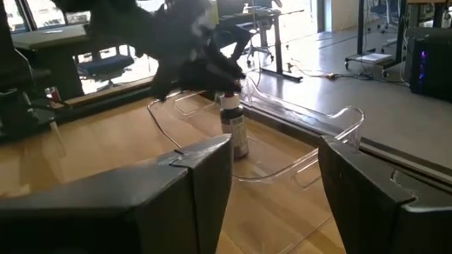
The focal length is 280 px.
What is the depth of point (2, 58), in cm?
51.2
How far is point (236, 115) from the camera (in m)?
0.407
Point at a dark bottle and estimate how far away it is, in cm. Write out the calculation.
Location: (233, 120)
Endpoints: (221, 128), (245, 124)
Size in pixels = √((245 - 221)² + (128 - 124)²) = 24 px
Real size ≈ 3.5 cm
Distance from the camera = focal length × real size / size in pixels = 280 × 3.5 / 24 = 40.8 cm
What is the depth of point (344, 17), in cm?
513.5
